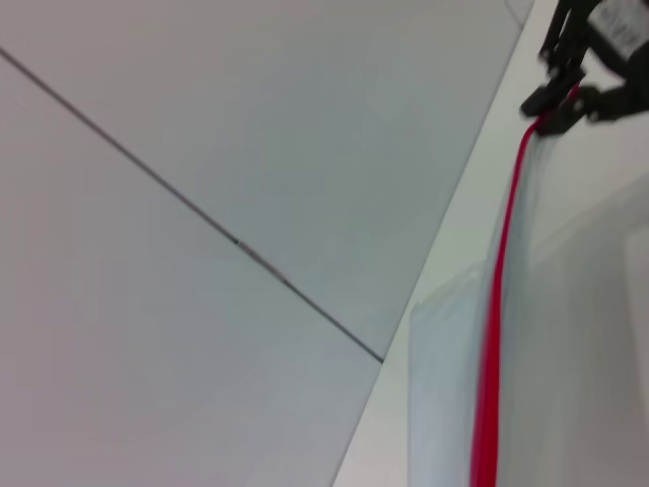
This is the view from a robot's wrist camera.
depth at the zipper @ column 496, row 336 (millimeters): 437
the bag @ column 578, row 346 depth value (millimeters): 386
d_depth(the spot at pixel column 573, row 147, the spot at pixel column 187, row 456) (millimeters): 113
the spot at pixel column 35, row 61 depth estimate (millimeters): 335
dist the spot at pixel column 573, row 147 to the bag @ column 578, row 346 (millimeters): 185
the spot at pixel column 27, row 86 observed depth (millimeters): 332
